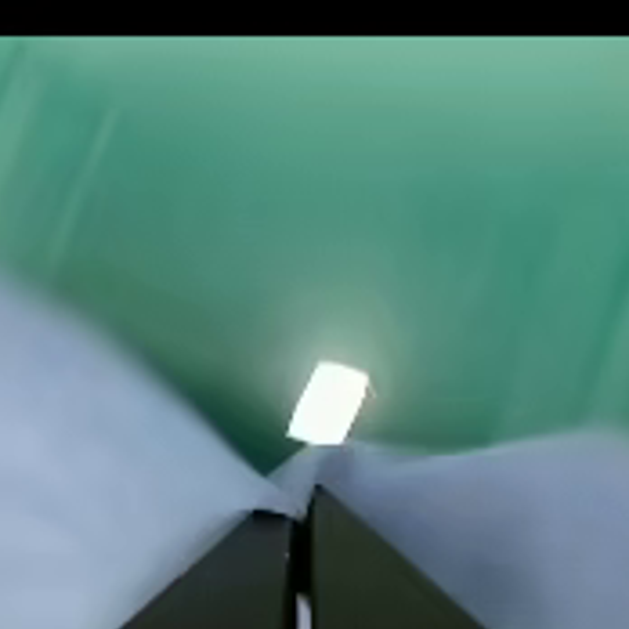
Give the depth of point <348, 583> relative to the camera. I need it in inches. Answer in a sentence.
Point <348, 583> sits about 4.8 in away.

Give the depth of point <319, 554> relative to the camera. I need it in inches. Answer in a sentence.
Point <319, 554> sits about 5.2 in away.

Give the depth of point <406, 583> relative to the camera. I need it in inches. Answer in a sentence.
Point <406, 583> sits about 4.7 in away.

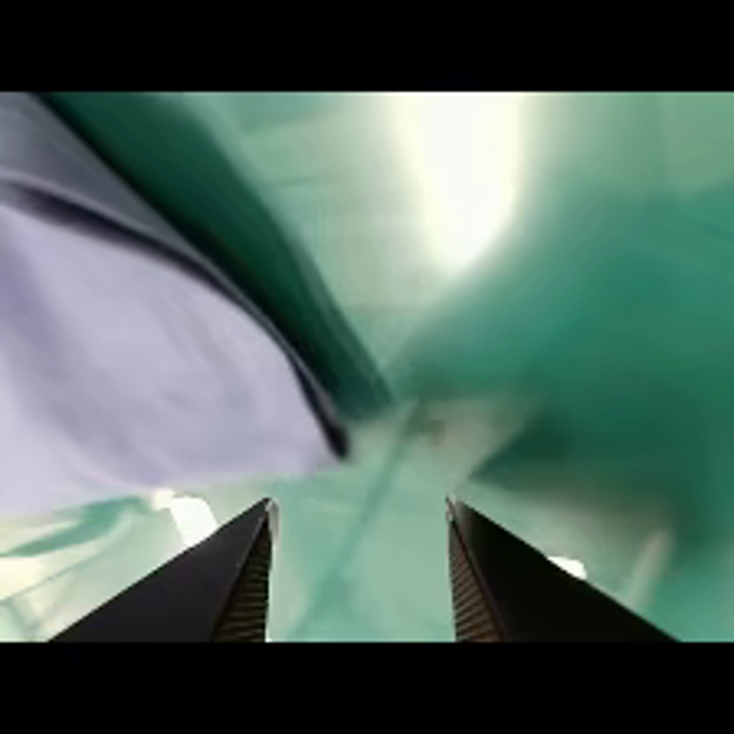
Give the depth of point <539, 417> relative to the camera. I need it in inches. Answer in a sentence.
Point <539, 417> sits about 5.7 in away.

Give the depth of point <391, 312> relative to the camera. I need it in inches. Answer in a sentence.
Point <391, 312> sits about 5.8 in away.

Give the depth of point <63, 388> relative to the camera. I need it in inches. Answer in a sentence.
Point <63, 388> sits about 8.0 in away.

